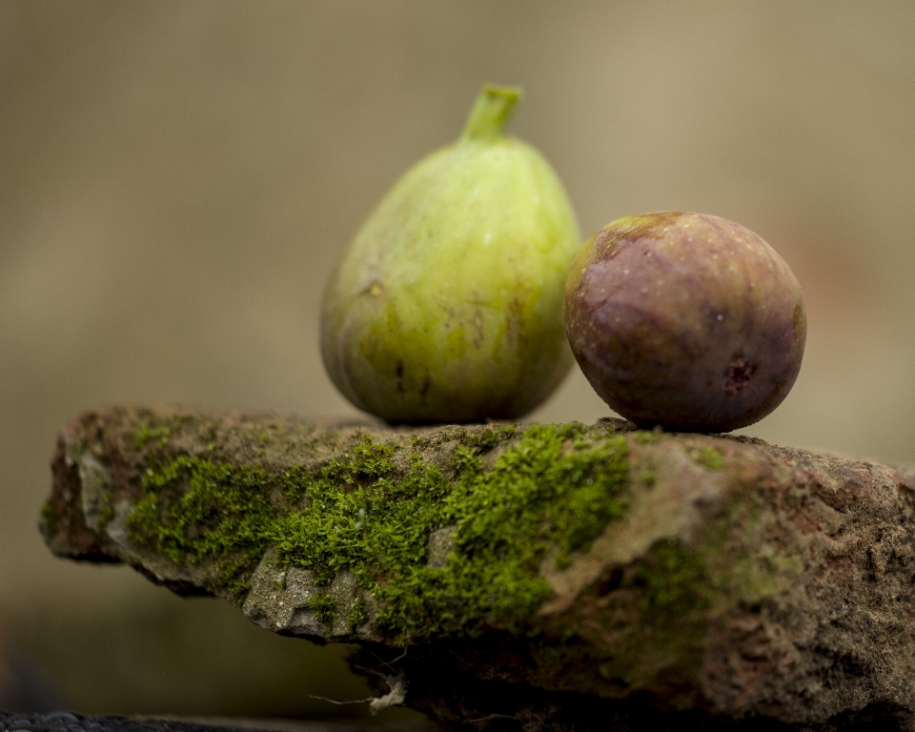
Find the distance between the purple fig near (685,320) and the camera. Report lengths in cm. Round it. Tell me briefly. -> The purple fig near (685,320) lies at roughly 20 cm from the camera.
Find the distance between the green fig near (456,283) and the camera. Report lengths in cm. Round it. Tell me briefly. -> The green fig near (456,283) lies at roughly 24 cm from the camera.
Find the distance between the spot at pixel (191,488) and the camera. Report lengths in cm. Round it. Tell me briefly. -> The spot at pixel (191,488) lies at roughly 23 cm from the camera.
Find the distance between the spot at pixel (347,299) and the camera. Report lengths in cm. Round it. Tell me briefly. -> The spot at pixel (347,299) lies at roughly 25 cm from the camera.
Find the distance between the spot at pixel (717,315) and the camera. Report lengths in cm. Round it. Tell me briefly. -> The spot at pixel (717,315) lies at roughly 20 cm from the camera.
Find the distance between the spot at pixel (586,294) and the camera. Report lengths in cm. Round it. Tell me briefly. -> The spot at pixel (586,294) lies at roughly 21 cm from the camera.
